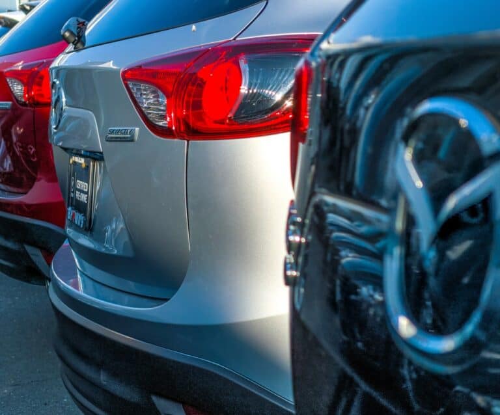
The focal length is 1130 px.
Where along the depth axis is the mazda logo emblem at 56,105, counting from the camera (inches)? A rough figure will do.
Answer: 112 in
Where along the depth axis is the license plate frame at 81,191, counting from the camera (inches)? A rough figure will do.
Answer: 107 in
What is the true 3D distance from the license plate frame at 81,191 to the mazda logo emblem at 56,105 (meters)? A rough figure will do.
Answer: 0.26 m
